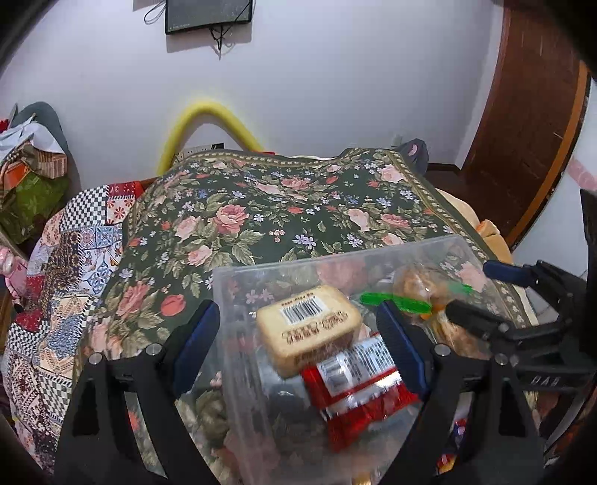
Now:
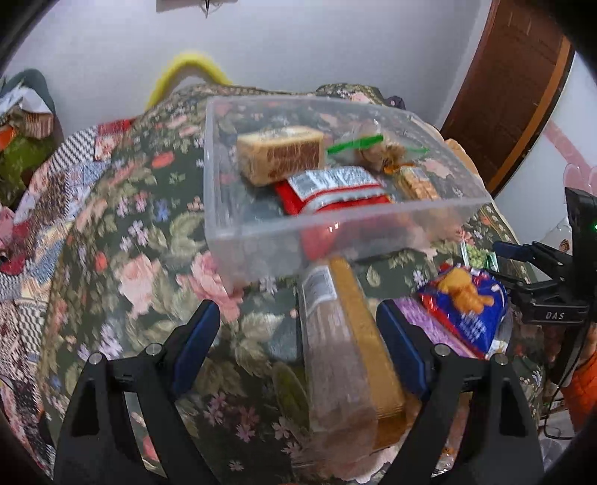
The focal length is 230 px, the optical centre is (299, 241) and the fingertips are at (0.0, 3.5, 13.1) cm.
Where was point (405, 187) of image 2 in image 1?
[439, 331]
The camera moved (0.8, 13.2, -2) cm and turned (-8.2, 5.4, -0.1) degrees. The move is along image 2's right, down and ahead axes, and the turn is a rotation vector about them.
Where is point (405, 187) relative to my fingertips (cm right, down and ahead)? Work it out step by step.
Match in image 1: (439, 331)
Lens distortion: too large to triangulate
Estimated depth ≈ 24.0 cm
Right of the camera ≈ 12.2 cm
Down from the camera ≈ -6.2 cm
From the fingertips = (right, down, depth) − fingertips = (12.2, -6.2, 24.0) − (0.0, 3.5, 13.1) = (12.2, -9.7, 10.9) cm
Would closing now pinch that exact spot? no
